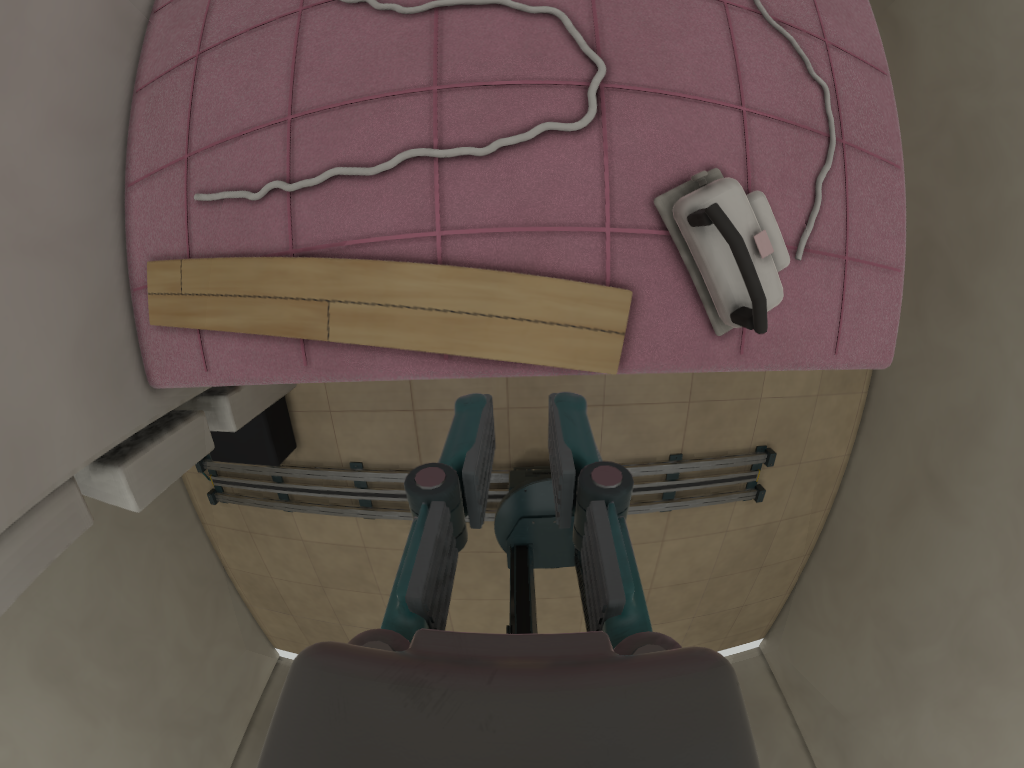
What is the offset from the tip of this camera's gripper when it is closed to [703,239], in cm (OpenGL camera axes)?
(25.5, 21.6, -32.8)

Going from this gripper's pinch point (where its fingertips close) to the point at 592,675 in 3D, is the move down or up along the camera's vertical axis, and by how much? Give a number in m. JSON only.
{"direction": "down", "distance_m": 0.019}

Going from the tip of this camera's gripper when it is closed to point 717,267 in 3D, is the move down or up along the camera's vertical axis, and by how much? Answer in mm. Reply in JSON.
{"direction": "up", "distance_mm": 181}

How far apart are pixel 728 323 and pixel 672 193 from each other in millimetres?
208

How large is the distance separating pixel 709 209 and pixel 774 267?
17.6 centimetres

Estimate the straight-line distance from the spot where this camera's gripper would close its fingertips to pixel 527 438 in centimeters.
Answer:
138.1

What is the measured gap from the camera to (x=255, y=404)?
1.085 m

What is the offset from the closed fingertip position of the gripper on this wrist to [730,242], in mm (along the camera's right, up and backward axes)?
(250, 185, -252)

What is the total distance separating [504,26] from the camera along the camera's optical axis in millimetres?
417

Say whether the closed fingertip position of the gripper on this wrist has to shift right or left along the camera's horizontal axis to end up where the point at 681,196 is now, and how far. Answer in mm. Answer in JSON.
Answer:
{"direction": "right", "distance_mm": 245}

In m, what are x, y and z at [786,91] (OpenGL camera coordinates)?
(0.476, 0.507, -0.427)

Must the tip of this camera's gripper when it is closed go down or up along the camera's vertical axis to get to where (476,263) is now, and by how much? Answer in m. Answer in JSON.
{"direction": "up", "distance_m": 0.193}

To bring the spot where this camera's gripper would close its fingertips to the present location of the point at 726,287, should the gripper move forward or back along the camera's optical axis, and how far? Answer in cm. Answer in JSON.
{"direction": "forward", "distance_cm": 34.7}

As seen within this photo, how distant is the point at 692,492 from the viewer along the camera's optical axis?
159.7 centimetres

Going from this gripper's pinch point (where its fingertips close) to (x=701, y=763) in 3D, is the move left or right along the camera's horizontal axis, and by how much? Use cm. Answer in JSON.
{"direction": "right", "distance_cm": 2.0}

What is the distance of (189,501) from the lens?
1.648 meters

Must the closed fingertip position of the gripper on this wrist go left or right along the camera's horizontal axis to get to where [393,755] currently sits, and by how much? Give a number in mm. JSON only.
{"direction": "left", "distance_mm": 18}

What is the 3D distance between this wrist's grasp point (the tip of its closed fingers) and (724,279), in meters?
0.480

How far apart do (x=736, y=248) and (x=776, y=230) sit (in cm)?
17.8

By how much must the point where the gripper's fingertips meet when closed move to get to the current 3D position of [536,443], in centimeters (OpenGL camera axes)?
(9.2, -21.0, -137.4)
